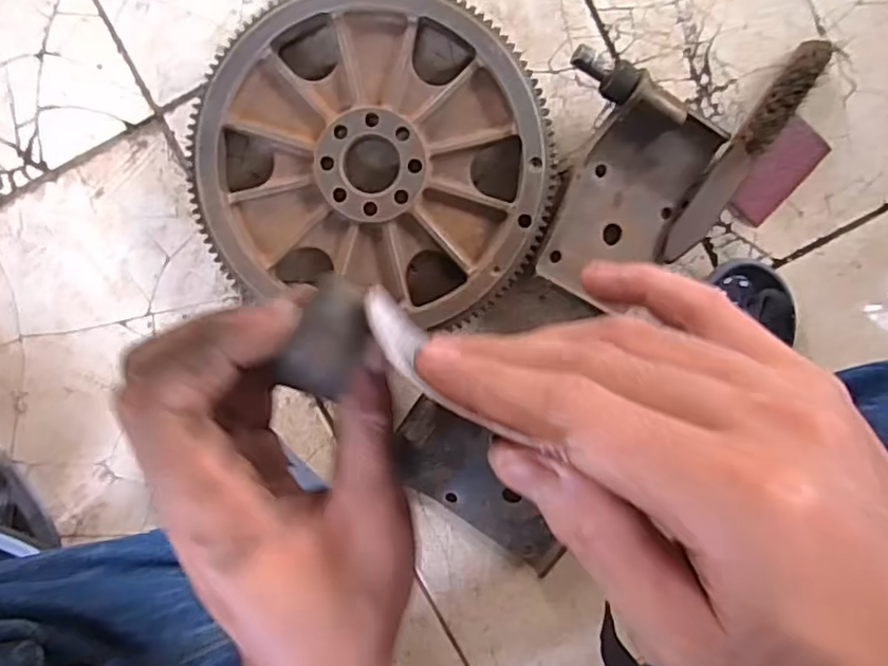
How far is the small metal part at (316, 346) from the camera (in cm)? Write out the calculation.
Edge pixels: (359, 285), (300, 391)
True size parallel to the image plane ≈ 3.3 cm
Apparent size = √((359 - 300)² + (391 - 285)²) = 121 px
Focal length ≈ 650 px
Distance from the camera = focal length × true size / apparent size = 650 × 3.3 / 121 = 17.7 cm
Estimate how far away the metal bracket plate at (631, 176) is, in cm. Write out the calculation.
Edge pixels: (656, 83), (542, 278)
True size parallel to the image plane ≈ 20.9 cm
Apparent size = √((656 - 542)² + (278 - 83)²) = 226 px
Distance from the camera = focal length × true size / apparent size = 650 × 20.9 / 226 = 60.1 cm
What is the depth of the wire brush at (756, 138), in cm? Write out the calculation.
Edge pixels: (826, 40), (663, 262)
True size parallel to the image plane ≈ 25.6 cm
Apparent size = √((826 - 663)² + (262 - 40)²) = 275 px
Distance from the camera = focal length × true size / apparent size = 650 × 25.6 / 275 = 60.5 cm
